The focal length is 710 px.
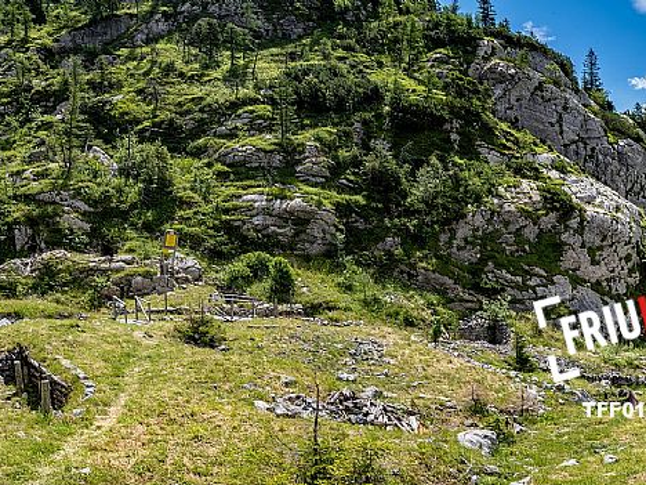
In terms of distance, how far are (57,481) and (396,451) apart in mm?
10844

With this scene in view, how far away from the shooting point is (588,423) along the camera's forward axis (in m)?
30.5

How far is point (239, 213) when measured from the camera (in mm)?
69943

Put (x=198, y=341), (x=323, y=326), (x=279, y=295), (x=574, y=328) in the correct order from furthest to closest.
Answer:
(x=574, y=328) → (x=279, y=295) → (x=323, y=326) → (x=198, y=341)

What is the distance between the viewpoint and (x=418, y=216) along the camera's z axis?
242 feet

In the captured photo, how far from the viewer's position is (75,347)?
112ft

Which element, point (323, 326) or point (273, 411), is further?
point (323, 326)

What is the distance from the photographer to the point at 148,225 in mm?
68172

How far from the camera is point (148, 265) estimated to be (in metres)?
58.6

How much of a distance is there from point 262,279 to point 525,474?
36532 millimetres

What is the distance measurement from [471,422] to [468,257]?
42.9 meters

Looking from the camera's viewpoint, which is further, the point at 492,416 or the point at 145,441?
the point at 492,416

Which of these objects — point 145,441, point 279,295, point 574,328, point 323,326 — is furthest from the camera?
point 574,328

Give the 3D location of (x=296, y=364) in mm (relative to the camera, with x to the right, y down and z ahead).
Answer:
(-1385, 6111, 35693)

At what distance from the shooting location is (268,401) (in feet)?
95.4

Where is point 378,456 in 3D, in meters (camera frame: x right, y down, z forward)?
(1.80, 6.97, 23.25)

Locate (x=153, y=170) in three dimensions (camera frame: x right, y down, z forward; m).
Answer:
(-18.09, -7.66, 75.00)

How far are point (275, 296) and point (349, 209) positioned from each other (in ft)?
66.4

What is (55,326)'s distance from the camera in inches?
1488

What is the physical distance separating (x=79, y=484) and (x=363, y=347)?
2261cm

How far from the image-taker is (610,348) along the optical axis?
55.2 meters

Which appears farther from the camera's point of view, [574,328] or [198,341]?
[574,328]

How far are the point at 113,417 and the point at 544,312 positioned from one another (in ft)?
173
